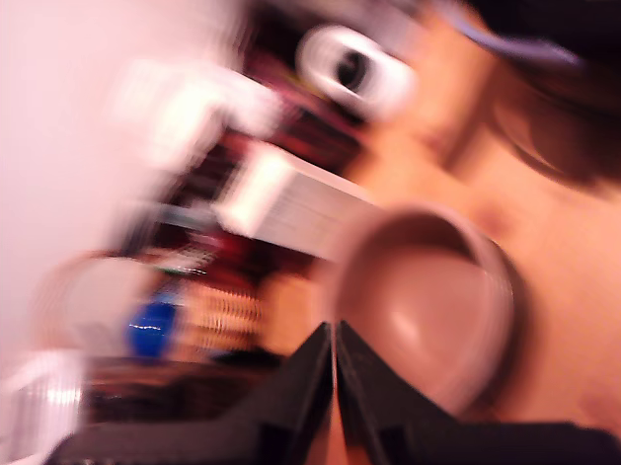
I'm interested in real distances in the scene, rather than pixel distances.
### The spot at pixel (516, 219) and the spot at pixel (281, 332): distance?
around 34.5 cm

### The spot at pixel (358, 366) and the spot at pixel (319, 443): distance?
around 2.2 cm

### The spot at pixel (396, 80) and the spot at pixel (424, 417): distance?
around 55.2 cm

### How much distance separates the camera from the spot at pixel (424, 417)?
around 8.0 cm

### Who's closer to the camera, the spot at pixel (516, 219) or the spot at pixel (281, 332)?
the spot at pixel (516, 219)

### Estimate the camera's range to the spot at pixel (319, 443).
around 10.6 cm

